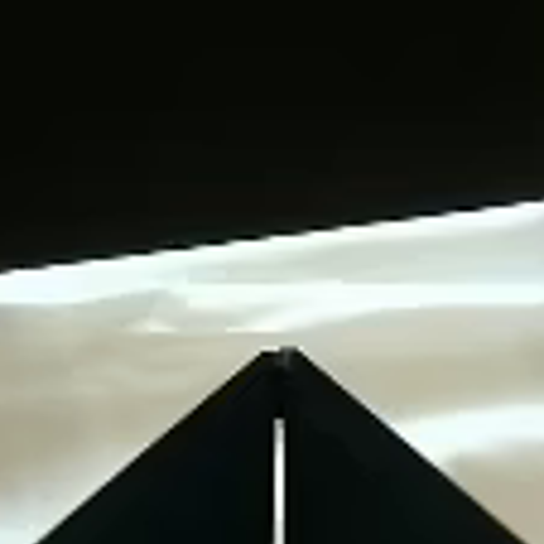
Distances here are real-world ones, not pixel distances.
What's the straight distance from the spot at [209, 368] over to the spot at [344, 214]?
0.077m

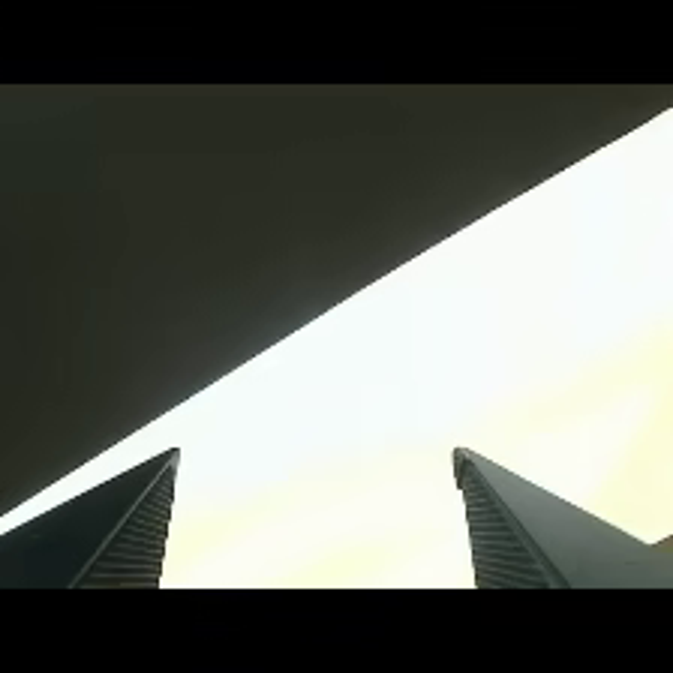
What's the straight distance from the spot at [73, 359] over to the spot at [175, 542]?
0.112m

